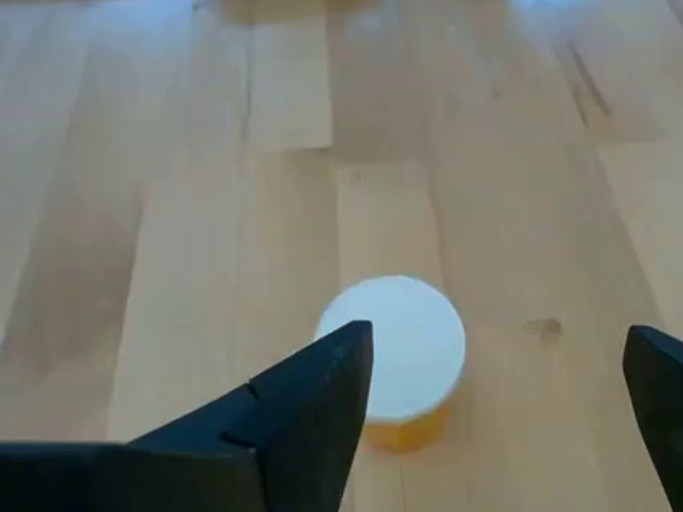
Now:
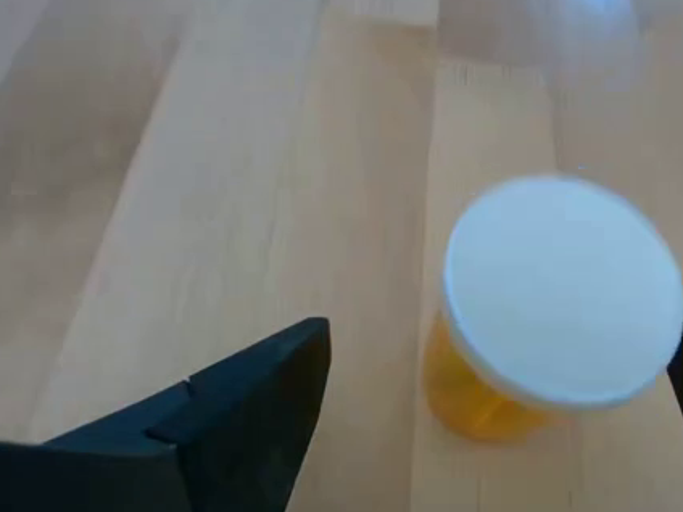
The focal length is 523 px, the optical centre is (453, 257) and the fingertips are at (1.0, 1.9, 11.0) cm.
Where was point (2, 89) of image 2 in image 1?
[24, 271]
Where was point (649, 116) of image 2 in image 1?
[508, 174]
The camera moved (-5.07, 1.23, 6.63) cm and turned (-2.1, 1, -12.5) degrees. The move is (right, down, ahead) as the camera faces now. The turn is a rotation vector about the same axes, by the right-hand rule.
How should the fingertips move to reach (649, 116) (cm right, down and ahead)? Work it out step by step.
In image 1: (508, 174)
Lens distortion: small
With the camera's turn undone = (508, 174) rotated by (2.1, -1, 12.5) degrees = (518, 168)
Disparity in x = 518 - 649 = -131 px
Pixels from centre = 518 - 453 = 65 px
Depth = (focal length × move right - pixels from centre × move ahead) / disparity = (523 × (-5.07) - 65 × 6.63) / (-131) = (-2651.61 - 430.95) / (-131) = -3082.56 / (-131) = 23.5 cm
Right of the camera = (x - centre x) × depth / focal length = (649 - 453) × 23.5 / 523 = 8.8 cm
Down from the camera = (y - centre y) × depth / focal length = (116 - 257) × 23.5 / 523 = -6.3 cm
Offset = (right, down, depth) - fingertips = (8.8, -6.3, 23.5) - (1.0, 1.9, 11.0) = (7.8, -8.2, 12.5) cm
If I closed now, would that point be between the fingertips? no
